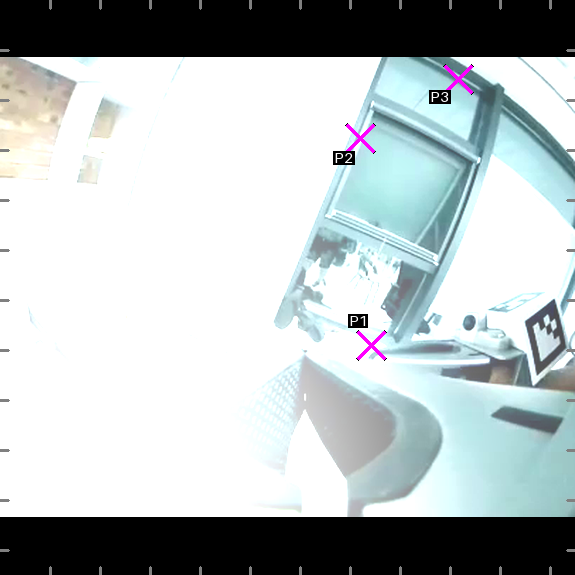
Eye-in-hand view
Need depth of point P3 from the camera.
About 87.9cm from the camera.
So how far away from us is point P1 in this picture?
It's 149.1cm away.
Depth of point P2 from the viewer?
That's 109.1cm.
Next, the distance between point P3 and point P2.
About 112.4cm, straight-line.
